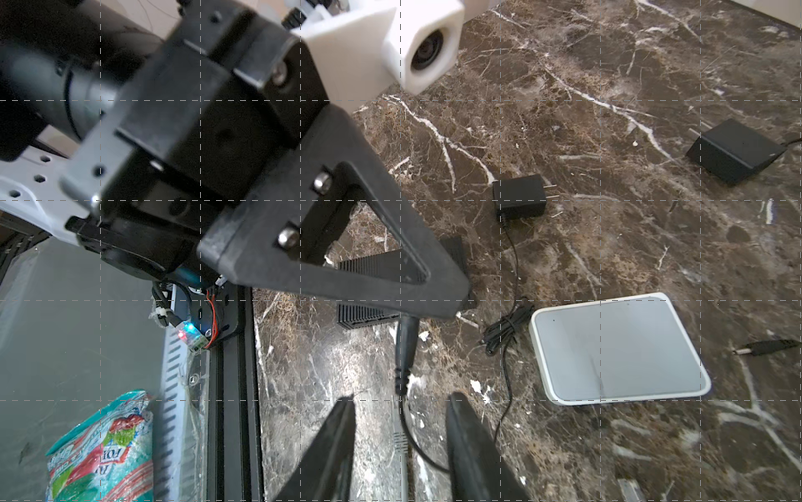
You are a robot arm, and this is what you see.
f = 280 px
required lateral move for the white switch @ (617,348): right
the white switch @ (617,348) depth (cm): 21.5
